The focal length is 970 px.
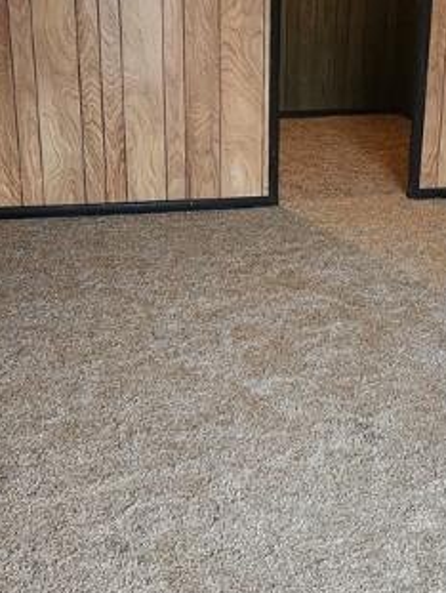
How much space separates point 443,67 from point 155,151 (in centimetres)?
153

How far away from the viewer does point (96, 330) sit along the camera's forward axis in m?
3.35

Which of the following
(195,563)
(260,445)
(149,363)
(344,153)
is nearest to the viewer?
(195,563)

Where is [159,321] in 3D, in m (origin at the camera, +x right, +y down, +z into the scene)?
(-0.22, 0.09, 3.43)

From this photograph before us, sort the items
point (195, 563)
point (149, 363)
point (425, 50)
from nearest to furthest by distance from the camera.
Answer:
point (195, 563) < point (149, 363) < point (425, 50)

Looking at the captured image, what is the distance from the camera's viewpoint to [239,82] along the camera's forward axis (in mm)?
4759

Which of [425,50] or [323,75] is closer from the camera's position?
[425,50]

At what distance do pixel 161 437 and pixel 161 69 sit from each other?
2.50 m

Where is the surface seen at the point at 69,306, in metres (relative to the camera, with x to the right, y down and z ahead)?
(-0.55, 0.03, 3.58)

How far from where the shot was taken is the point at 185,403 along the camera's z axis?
9.28 feet

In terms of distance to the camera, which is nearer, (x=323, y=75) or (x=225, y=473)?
(x=225, y=473)

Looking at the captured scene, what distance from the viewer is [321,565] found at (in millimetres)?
2097

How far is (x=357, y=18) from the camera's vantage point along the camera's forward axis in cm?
734

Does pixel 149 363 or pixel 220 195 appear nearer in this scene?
pixel 149 363

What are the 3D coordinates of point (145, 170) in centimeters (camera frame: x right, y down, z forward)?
(-38, -62, 481)

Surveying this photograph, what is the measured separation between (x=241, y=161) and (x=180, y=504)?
2818 mm

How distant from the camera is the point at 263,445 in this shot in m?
2.60

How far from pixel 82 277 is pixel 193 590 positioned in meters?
2.05

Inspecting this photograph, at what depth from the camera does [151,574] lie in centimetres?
208

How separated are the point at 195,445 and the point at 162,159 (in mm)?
2466

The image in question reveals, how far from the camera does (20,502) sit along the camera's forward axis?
2.35 m

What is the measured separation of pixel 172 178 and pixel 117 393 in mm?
2143

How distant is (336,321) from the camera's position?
11.2 ft
